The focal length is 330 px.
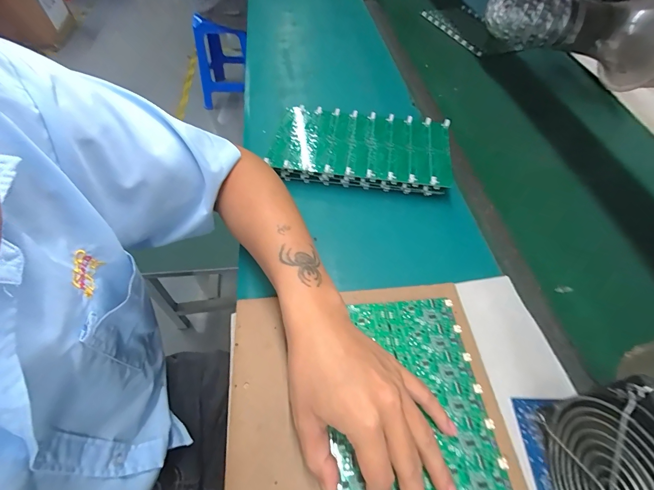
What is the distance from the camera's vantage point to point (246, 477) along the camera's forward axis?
0.261 metres

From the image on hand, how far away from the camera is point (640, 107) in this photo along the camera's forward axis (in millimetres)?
647

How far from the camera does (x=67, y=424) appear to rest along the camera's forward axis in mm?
290

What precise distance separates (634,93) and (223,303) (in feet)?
3.667

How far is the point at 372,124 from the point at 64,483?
54.1 cm

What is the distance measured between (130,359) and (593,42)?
2.761ft

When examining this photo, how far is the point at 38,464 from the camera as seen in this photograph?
0.262m

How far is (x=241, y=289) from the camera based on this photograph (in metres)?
0.359

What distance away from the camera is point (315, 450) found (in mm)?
241

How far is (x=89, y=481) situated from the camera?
306mm

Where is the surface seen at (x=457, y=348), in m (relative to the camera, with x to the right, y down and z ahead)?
(0.126, 0.101, 0.317)

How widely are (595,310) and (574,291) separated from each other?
1.09 inches

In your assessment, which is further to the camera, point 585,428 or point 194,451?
point 194,451

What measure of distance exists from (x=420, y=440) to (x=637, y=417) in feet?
0.436

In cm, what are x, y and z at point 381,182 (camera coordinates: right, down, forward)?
(7.4, -8.4, 44.1)

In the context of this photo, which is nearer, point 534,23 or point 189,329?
point 534,23

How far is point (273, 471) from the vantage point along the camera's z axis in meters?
0.263

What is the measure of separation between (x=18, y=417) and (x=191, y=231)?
20.2cm

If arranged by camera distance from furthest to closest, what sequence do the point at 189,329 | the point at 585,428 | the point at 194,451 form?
the point at 189,329, the point at 194,451, the point at 585,428

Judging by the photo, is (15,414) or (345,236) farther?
(345,236)

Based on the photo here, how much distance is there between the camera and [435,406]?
0.271 m

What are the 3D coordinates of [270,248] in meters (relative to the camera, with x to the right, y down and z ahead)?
(-0.054, 0.004, 0.311)

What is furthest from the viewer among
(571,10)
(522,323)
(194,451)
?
(571,10)
